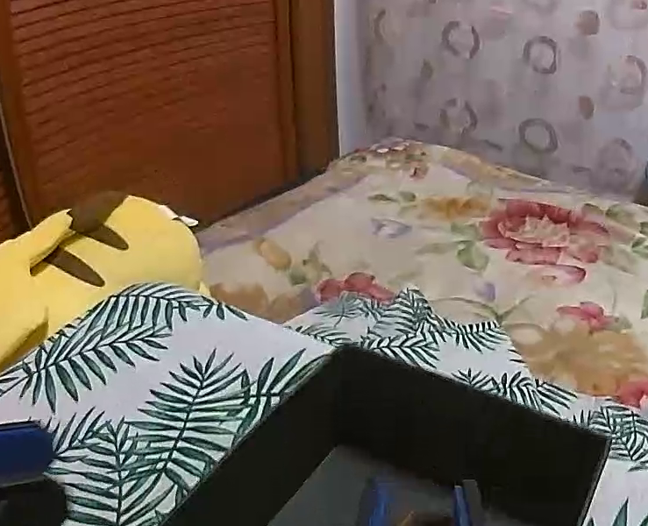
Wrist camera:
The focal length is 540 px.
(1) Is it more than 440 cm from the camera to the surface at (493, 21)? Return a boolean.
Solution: False
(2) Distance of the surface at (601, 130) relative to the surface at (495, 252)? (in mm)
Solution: 1129 mm.
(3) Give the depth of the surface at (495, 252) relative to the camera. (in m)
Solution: 1.002 m.
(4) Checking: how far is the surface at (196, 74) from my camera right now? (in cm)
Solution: 108.8 cm.
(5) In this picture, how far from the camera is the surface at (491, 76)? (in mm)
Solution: 1937 mm.
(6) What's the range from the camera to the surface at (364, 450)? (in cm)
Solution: 25.5 cm.
